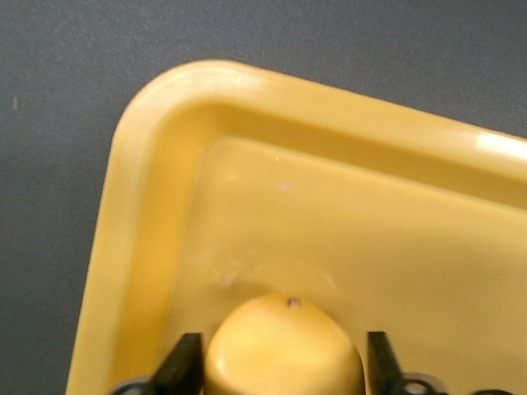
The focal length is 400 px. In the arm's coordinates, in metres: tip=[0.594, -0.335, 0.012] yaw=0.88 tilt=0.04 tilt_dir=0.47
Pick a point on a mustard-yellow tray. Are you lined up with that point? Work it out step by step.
Mustard-yellow tray: pixel (484, 246)
Where the gripper would land: (285, 367)
Gap right in the picture ≈ 0.088 m
Gap up in the picture ≈ 0.046 m
Picture right, in the arm's axes = (cos(yaw), sin(yaw)) = (cos(0.88), sin(0.88)) = (0.637, 0.771)
Picture up, in the arm's axes = (-sin(yaw), cos(yaw)) = (-0.771, 0.637)
Move = gap right * picture right + gap up * picture up = 0.088 * (0.637, 0.771) + 0.046 * (-0.771, 0.637) = (0.021, 0.097) m
New position = tip + move = (0.594, -0.335) + (0.021, 0.097) = (0.615, -0.238) m
Length of the move = sqrt(0.021^2 + 0.097^2) = 0.099 m
Lined up (within 0.02 m)? 0.099 >= 0.02, so no
